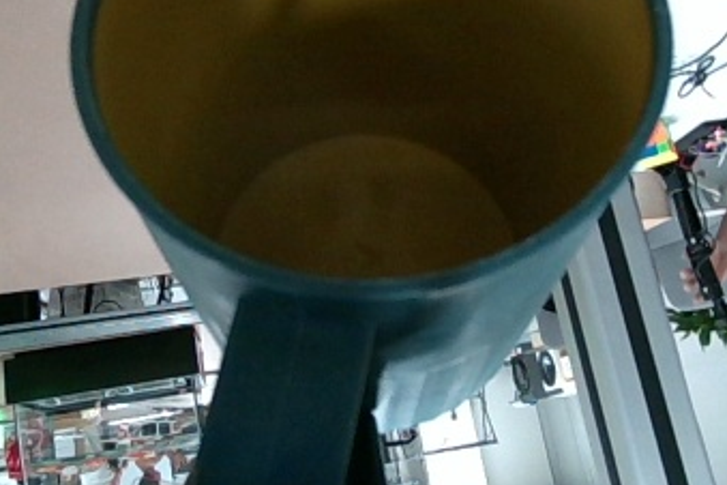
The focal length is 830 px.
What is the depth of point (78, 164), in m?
1.020
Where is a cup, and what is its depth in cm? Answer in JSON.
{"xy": [372, 61], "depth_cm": 17.9}
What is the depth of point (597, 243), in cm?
40.5
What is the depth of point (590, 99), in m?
0.146
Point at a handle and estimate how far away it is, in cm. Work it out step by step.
Position in the image: (290, 402)
Edge pixels: (208, 408), (351, 447)
Apparent size = √((351 - 208)² + (447 - 408)²) = 148 px
True size ≈ 1.9 cm
Depth = focal length × true size / apparent size = 830 × 1.9 / 148 = 10.7 cm
